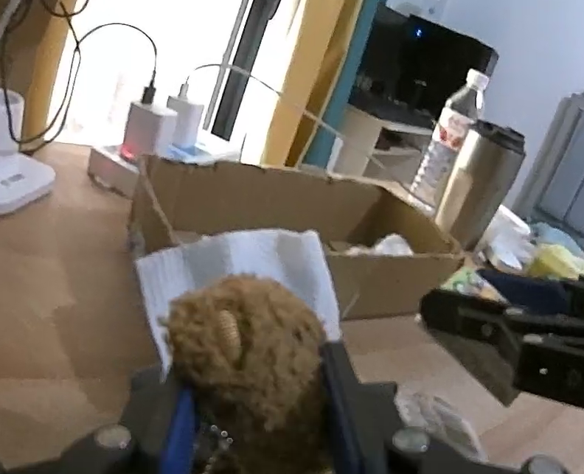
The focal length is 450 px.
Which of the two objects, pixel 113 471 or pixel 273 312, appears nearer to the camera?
pixel 113 471

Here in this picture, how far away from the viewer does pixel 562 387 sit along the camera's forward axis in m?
0.124

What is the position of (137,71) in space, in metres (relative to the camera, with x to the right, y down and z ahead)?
(-0.687, -0.751, 1.865)

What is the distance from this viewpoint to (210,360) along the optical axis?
0.318ft

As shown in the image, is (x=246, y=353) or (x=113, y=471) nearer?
(x=113, y=471)

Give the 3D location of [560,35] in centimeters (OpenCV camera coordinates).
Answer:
(137.2, -100.5, 182.4)

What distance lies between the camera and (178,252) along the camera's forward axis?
232 mm

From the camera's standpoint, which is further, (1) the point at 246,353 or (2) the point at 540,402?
(2) the point at 540,402

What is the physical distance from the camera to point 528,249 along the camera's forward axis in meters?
0.614

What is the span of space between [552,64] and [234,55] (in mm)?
1637

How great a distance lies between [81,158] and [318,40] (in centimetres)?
79.7

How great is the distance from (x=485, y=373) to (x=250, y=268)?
0.130 metres

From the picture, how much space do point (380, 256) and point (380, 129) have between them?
1.188 metres

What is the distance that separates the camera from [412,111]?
180.5cm

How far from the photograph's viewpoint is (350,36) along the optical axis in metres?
1.148

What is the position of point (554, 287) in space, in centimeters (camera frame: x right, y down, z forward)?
(13.5, 2.5, 20.4)

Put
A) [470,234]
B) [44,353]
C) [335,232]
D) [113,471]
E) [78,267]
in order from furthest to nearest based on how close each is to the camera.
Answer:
[470,234], [335,232], [78,267], [44,353], [113,471]

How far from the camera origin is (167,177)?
1.117 feet

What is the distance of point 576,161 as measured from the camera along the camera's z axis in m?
1.944

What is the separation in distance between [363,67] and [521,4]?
3.261ft

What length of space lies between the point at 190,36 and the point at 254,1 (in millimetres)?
574

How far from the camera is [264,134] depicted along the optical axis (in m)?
1.162

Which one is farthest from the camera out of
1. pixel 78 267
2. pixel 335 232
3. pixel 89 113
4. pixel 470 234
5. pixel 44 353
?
pixel 89 113
